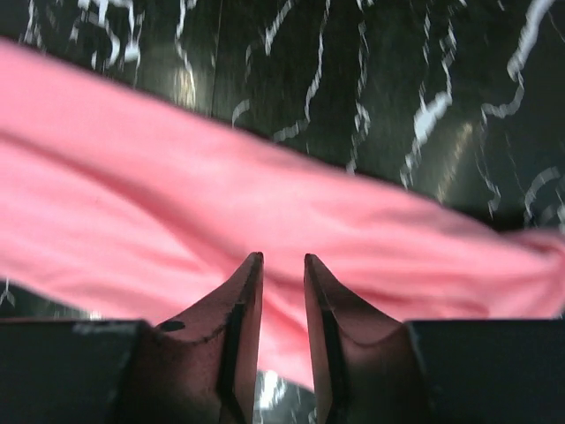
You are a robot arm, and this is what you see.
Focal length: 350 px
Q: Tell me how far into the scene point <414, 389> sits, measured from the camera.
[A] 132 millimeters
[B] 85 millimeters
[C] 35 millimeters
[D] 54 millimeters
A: C
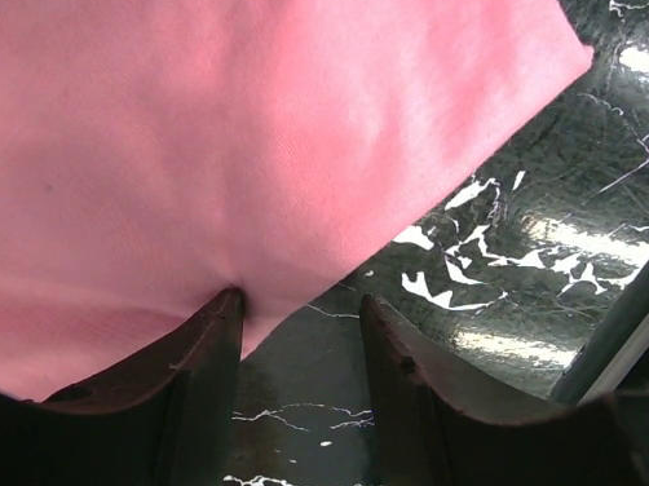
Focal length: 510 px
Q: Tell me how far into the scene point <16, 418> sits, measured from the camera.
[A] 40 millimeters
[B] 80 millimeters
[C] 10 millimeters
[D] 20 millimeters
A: A
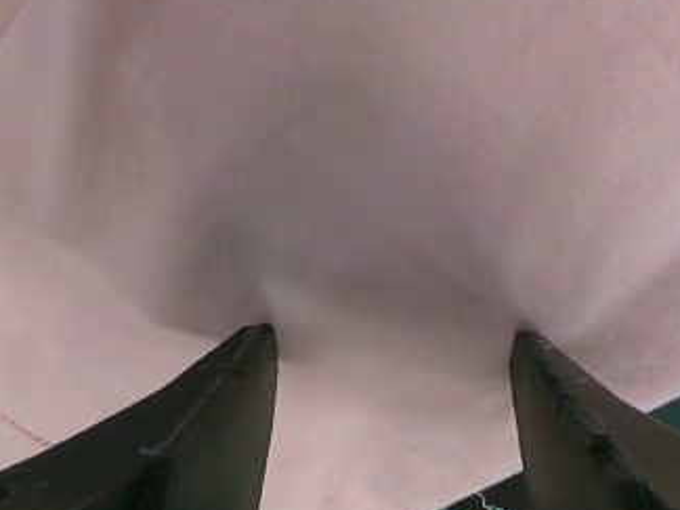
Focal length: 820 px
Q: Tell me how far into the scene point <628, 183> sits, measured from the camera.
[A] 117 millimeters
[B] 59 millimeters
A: A
